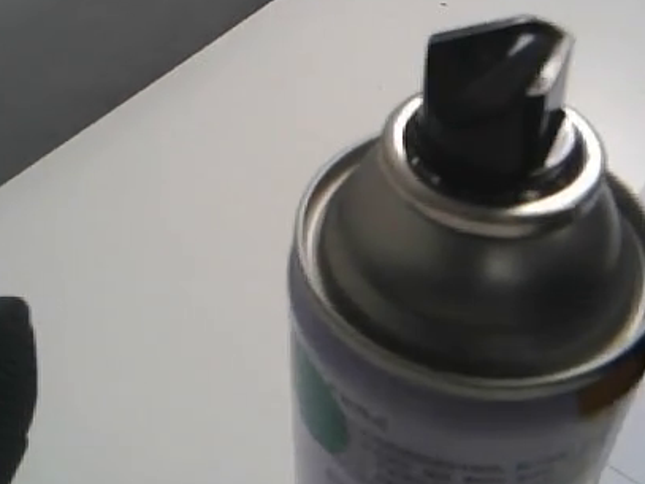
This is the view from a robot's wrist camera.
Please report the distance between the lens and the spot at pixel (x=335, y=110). around 38.0cm
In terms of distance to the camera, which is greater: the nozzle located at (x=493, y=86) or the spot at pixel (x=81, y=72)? the spot at pixel (x=81, y=72)
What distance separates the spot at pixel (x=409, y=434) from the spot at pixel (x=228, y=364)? around 16.5cm
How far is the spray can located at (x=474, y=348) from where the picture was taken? around 11.0cm
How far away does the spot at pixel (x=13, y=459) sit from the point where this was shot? around 10.4cm
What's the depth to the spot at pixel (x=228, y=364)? around 27.5cm
